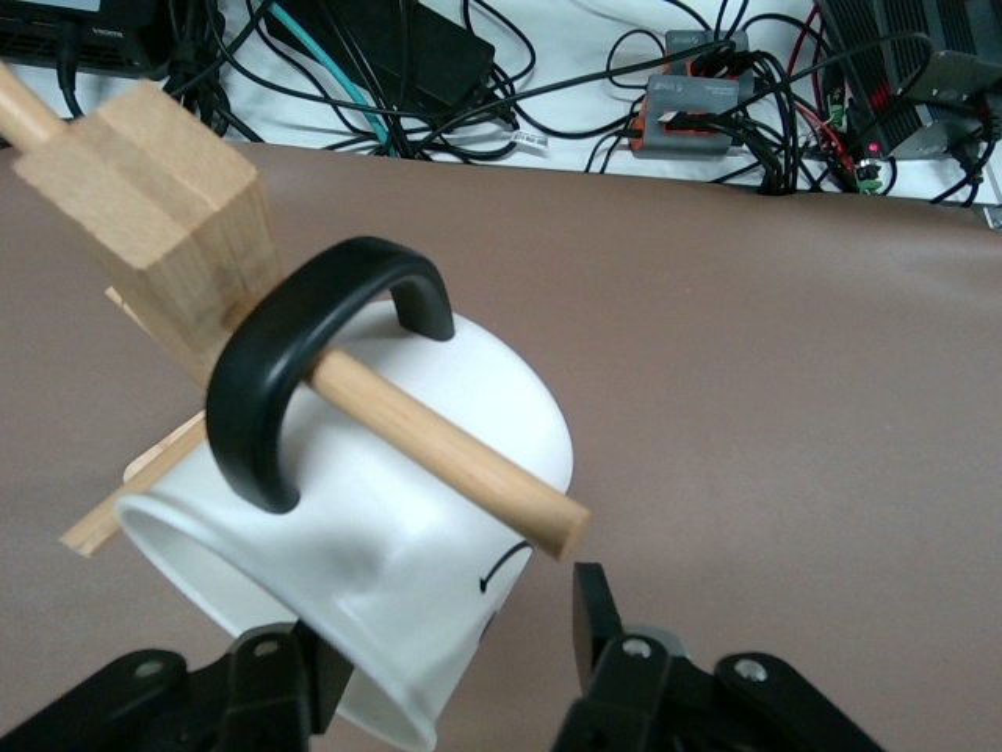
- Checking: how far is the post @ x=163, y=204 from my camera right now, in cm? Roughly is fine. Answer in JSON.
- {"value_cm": 9}
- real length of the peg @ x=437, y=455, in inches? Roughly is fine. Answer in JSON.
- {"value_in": 2}
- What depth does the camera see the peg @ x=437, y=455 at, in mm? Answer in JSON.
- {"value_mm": 106}
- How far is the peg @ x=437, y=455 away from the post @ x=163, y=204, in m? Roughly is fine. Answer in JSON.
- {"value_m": 0.06}
